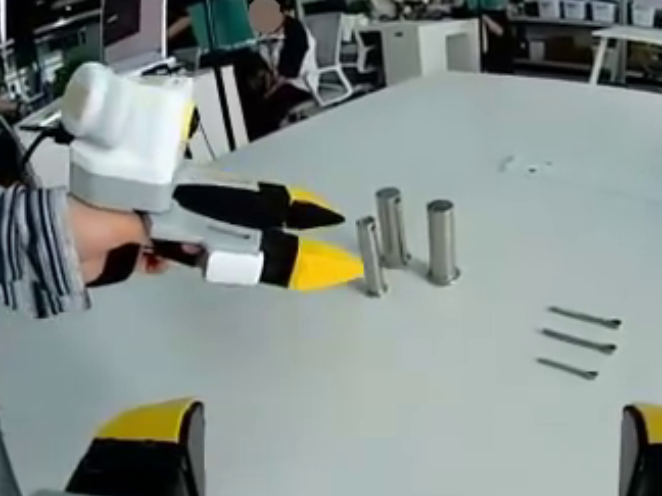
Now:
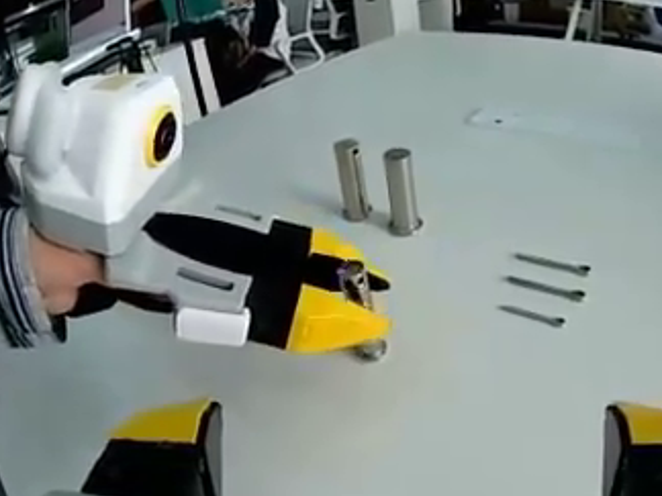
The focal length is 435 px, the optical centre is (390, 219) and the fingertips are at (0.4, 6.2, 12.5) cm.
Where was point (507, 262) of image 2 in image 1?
[542, 315]
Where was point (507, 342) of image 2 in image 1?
[541, 392]
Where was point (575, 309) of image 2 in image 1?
[606, 361]
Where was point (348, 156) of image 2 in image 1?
[389, 204]
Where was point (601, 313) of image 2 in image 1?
[630, 362]
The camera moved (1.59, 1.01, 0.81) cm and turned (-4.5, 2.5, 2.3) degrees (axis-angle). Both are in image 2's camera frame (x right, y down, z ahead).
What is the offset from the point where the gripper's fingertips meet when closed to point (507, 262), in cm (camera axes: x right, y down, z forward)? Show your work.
Match in image 1: (542, 315)
Lens distortion: too large to triangulate
Depth: about 29.0 cm
Right of the camera: about 8.1 cm
Down from the camera: about 2.9 cm
Offset = (right, down, depth) - fingertips = (8.1, 2.9, 29.0) - (0.4, 6.2, 12.5) = (7.7, -3.3, 16.5) cm
Is that point where the fingertips would close? no
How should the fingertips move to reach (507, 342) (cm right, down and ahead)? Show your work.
Match in image 1: (541, 392)
Lens distortion: too large to triangulate
Depth: about 23.2 cm
Right of the camera: about 6.6 cm
Down from the camera: about 6.9 cm
Offset = (right, down, depth) - fingertips = (6.6, 6.9, 23.2) - (0.4, 6.2, 12.5) = (6.2, 0.7, 10.7) cm
Is that point where the fingertips would close? no
